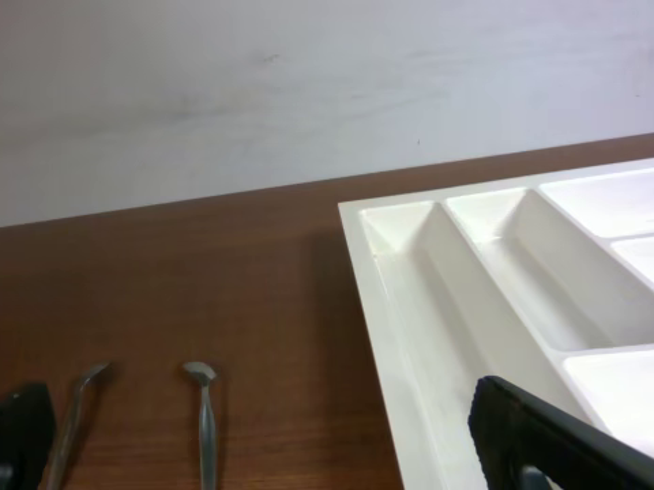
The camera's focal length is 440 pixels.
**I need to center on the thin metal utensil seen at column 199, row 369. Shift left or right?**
left

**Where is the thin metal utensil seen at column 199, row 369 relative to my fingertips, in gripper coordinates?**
left by 5.0 cm / down by 15.8 cm / forward by 18.8 cm

